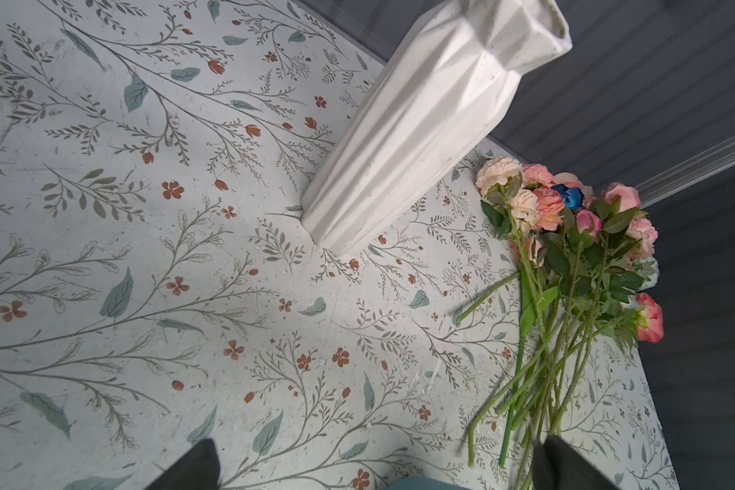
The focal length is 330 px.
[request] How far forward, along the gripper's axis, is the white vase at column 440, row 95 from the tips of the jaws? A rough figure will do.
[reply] Approx. 15 centimetres
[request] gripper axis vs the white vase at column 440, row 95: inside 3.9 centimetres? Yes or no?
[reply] No
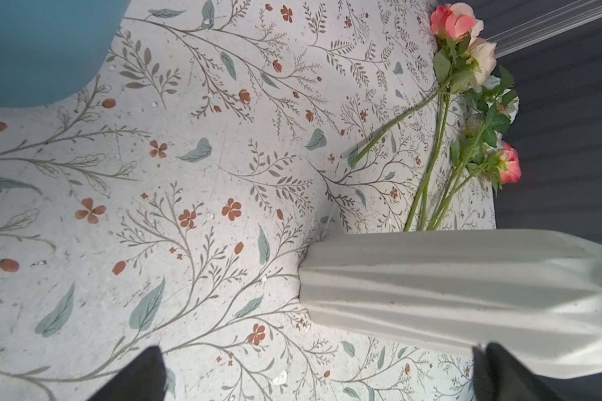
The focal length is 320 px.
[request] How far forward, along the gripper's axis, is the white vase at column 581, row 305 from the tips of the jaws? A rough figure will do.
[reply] Approx. 5 centimetres
